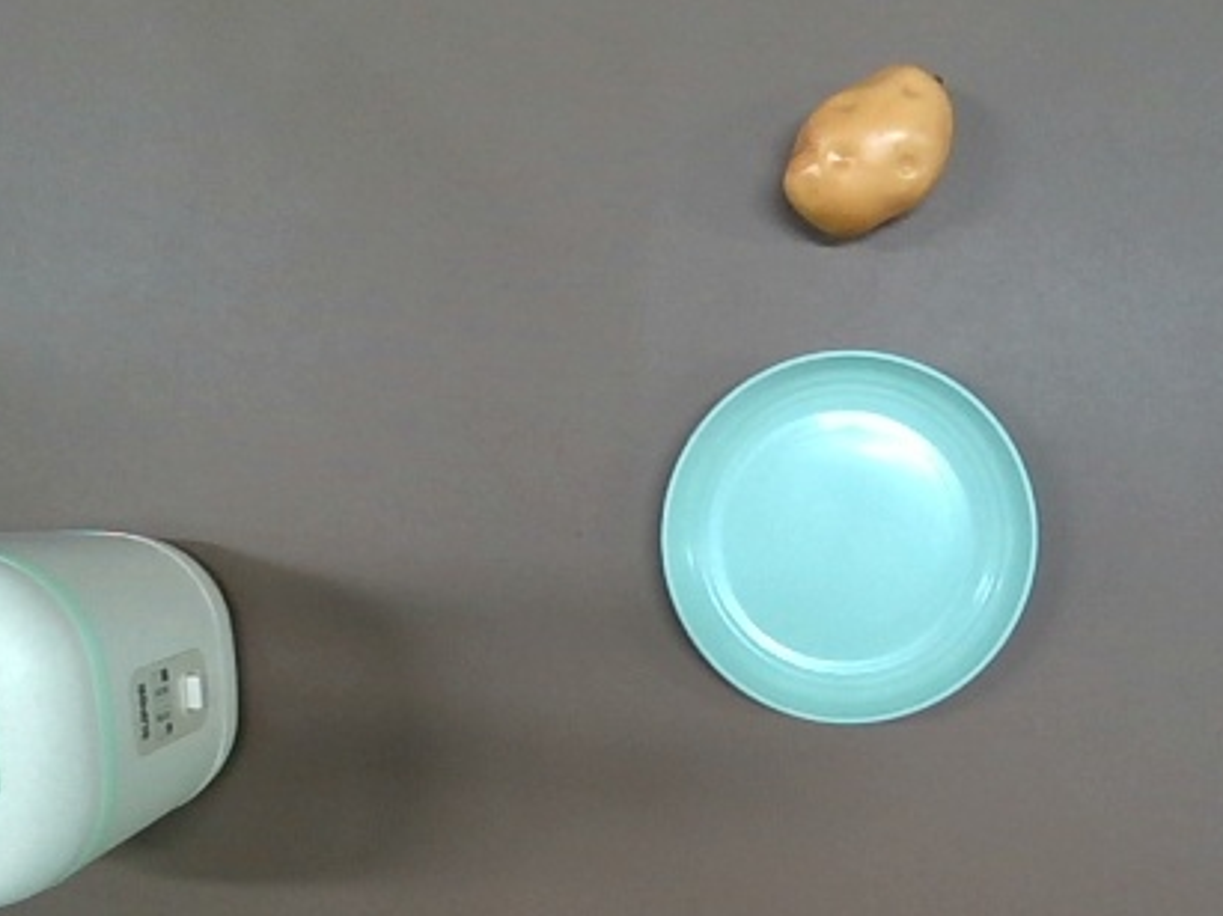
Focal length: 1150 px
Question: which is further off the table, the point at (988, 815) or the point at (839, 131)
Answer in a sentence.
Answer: Of the point at (988, 815) and the point at (839, 131), the point at (839, 131) is higher.

